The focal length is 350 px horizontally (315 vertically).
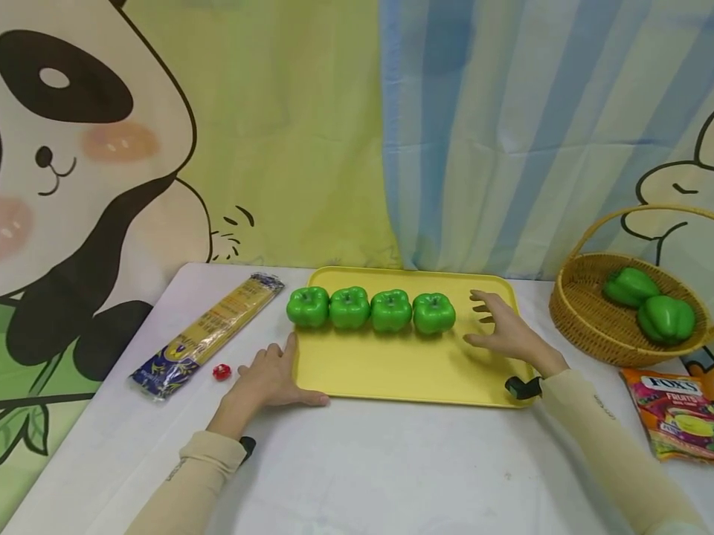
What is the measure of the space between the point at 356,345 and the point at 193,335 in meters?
0.284

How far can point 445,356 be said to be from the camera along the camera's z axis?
0.613 metres

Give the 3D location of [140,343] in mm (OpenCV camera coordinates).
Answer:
(-393, 154, 671)

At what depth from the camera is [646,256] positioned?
67.2cm

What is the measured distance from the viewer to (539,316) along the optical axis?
0.660 meters

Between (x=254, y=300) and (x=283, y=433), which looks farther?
(x=254, y=300)

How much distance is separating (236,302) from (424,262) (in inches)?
15.09

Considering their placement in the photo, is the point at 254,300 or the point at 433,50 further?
the point at 254,300

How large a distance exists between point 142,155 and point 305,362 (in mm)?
458

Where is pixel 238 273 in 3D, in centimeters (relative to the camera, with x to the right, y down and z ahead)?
(-27.1, 1.6, 82.5)

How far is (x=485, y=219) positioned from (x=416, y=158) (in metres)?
0.196

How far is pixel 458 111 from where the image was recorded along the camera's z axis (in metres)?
0.499

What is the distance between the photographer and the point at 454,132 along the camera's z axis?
52.3 centimetres

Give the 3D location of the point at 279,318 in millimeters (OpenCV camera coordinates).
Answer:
(-148, 109, 686)

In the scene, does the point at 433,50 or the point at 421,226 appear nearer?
the point at 433,50

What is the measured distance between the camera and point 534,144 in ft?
1.667

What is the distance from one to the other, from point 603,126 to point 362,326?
1.778 ft

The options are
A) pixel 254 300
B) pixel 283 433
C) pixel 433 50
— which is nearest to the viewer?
pixel 433 50

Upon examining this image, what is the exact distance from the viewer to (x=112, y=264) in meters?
0.615

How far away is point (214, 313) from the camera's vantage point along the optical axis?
2.193 ft

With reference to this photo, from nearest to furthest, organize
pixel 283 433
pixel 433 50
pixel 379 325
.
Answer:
pixel 433 50 → pixel 283 433 → pixel 379 325

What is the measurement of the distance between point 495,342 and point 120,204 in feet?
2.136

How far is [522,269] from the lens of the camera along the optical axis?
2.340 ft
